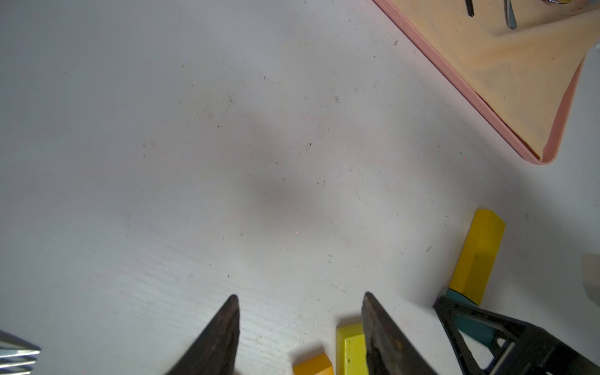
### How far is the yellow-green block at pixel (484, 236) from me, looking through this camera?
22.0 cm.

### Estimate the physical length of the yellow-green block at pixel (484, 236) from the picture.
8.9 cm.

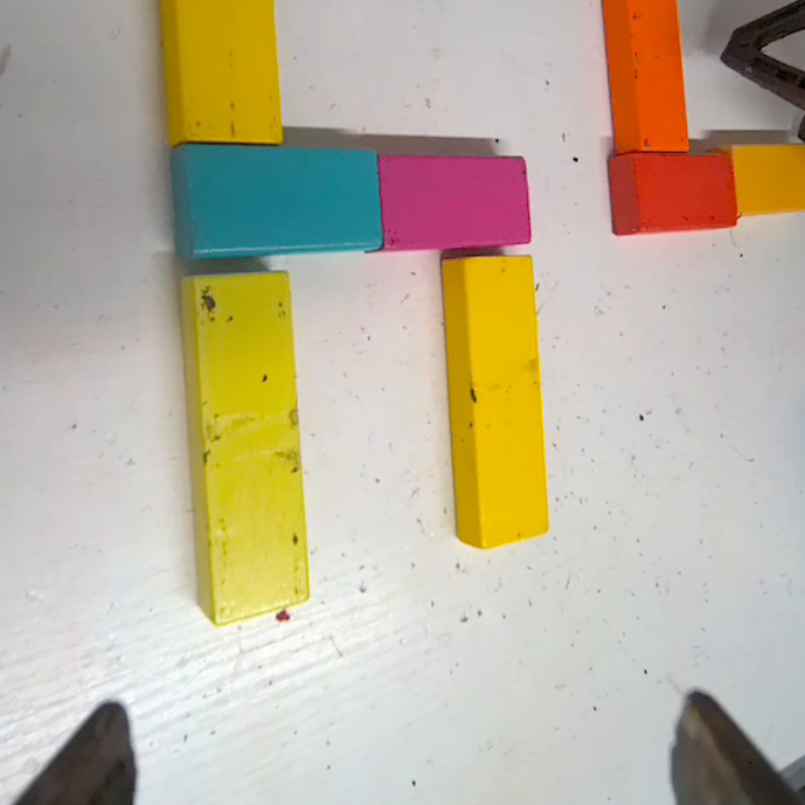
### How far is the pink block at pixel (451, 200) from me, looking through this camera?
25.3 cm.

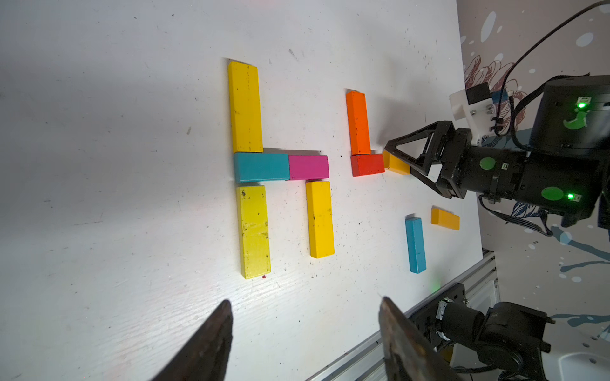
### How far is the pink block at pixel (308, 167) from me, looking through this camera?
26.3 cm.

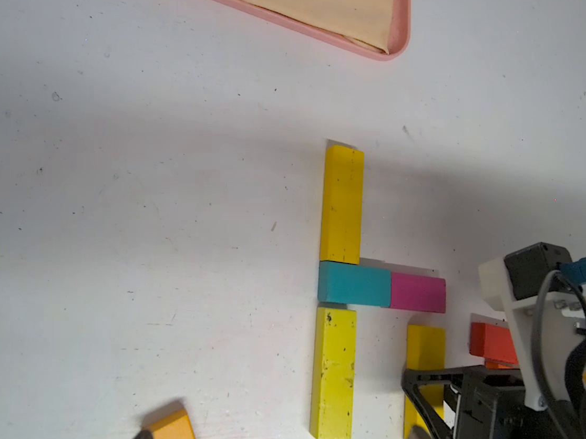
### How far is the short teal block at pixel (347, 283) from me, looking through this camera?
27.5 cm.

